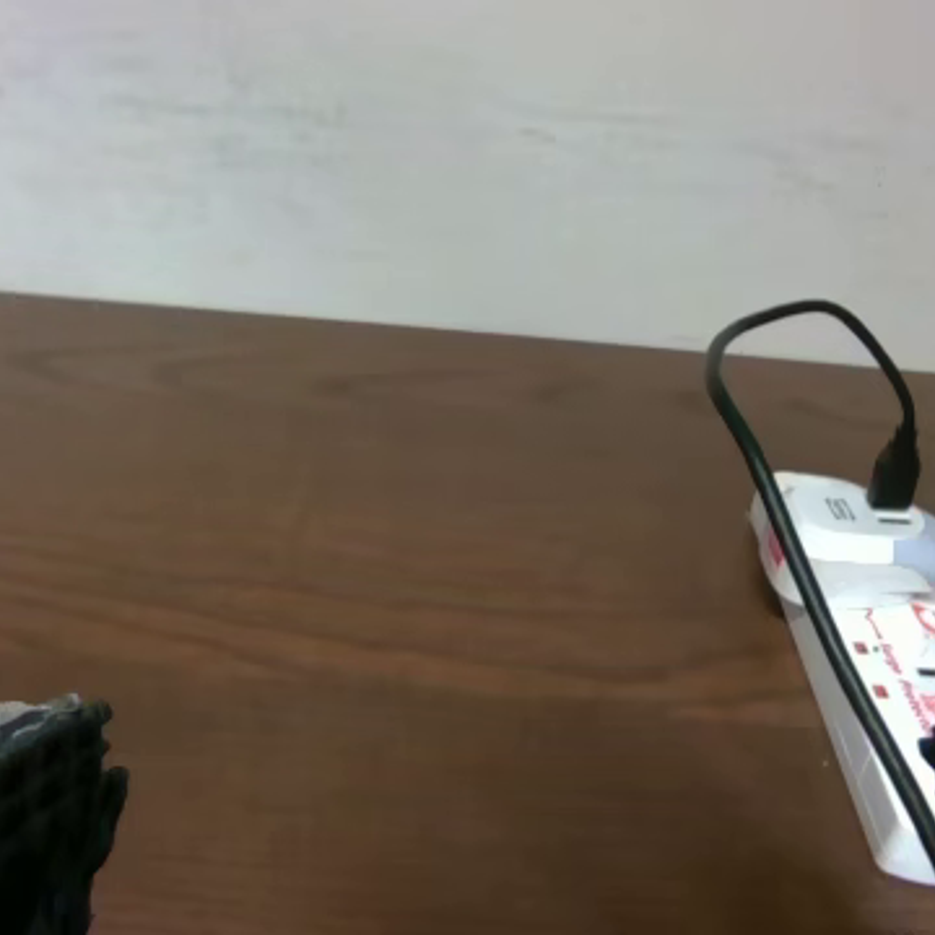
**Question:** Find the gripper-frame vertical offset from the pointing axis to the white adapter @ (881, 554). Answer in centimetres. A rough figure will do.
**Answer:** down: 11 centimetres

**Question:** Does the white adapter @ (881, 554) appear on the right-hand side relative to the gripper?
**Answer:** yes

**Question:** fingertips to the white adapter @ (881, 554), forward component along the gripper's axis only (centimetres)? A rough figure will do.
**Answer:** 24 centimetres

